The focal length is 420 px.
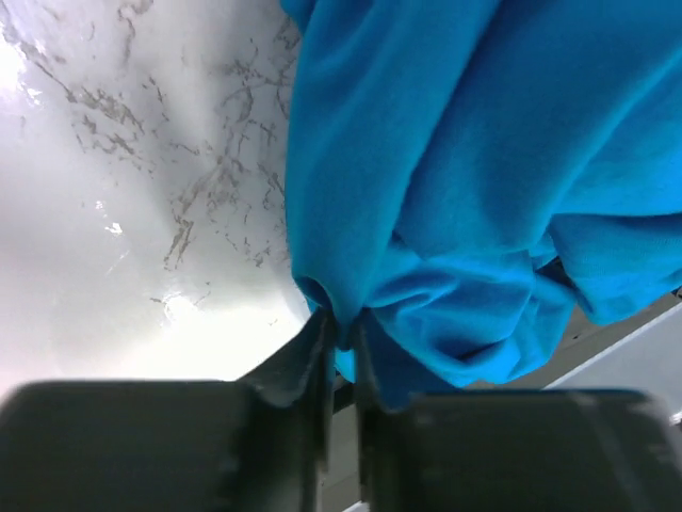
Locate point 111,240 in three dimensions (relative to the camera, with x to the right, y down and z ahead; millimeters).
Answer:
(-68, -5, 120)

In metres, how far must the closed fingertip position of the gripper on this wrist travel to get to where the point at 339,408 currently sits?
0.10

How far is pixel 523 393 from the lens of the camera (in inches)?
1.33

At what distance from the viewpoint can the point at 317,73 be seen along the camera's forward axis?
0.11m

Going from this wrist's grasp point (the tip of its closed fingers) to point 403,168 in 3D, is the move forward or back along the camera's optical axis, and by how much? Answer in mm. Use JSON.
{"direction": "back", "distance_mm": 33}

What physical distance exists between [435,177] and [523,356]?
11.9 centimetres

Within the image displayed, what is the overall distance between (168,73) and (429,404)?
0.10 m

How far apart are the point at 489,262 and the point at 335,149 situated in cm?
7.3

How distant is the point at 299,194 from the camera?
0.12 metres

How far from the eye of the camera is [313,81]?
0.364ft

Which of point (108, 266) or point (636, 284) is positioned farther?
point (636, 284)

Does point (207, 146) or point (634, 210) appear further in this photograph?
point (634, 210)

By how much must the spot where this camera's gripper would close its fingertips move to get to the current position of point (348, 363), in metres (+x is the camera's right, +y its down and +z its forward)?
(0.003, 0.024, 0.019)

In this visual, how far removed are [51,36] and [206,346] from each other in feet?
0.35

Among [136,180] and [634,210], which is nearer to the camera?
[136,180]

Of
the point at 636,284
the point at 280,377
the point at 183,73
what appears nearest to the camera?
the point at 280,377

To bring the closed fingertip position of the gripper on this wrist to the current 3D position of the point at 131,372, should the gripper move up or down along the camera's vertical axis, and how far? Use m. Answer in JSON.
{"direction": "down", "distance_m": 0.023}

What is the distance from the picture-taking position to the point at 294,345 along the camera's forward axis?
4.02 inches

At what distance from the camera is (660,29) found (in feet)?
0.34

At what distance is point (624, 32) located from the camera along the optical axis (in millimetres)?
104

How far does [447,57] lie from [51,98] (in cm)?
9.5

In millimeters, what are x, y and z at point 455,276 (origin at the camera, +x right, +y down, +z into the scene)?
(41, 7, 158)

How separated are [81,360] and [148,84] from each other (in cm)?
9.3

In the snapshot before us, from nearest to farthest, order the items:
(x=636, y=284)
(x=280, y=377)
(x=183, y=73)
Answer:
1. (x=280, y=377)
2. (x=183, y=73)
3. (x=636, y=284)

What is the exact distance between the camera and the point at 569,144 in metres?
0.12

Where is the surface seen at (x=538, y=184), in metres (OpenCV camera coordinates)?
(0.056, -0.022, 0.121)

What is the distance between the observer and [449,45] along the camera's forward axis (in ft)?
0.34
